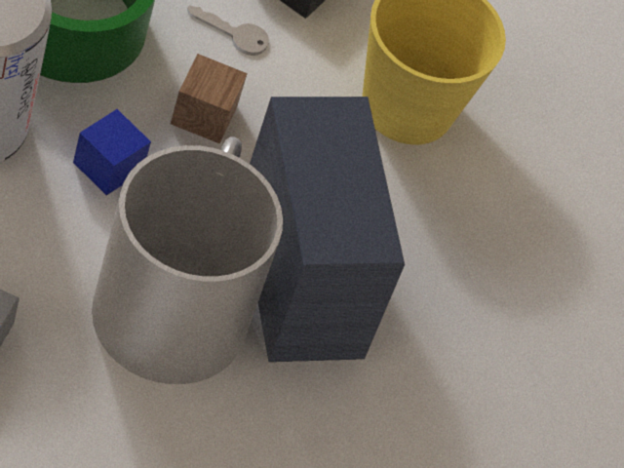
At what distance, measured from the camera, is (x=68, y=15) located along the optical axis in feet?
4.980

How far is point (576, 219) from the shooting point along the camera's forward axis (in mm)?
1510

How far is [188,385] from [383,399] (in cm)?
11.0

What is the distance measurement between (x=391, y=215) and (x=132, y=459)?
19.1 cm

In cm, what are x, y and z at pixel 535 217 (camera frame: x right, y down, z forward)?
(13.3, -1.0, 150.4)

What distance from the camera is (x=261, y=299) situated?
1.417m

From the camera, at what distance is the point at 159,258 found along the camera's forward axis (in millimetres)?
1425

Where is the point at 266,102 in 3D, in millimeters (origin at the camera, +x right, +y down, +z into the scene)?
(-27, -78, 1511)

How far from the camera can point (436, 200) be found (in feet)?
4.908

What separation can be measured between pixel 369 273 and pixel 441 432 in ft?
0.375

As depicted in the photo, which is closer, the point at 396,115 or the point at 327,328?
the point at 327,328

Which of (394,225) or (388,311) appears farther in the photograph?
(388,311)

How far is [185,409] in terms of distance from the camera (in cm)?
137.6

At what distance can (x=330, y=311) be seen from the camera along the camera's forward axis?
1.370 m

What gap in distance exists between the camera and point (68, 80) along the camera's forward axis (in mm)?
1487

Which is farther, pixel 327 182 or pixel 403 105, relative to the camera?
pixel 403 105

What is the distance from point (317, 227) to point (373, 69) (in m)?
0.167
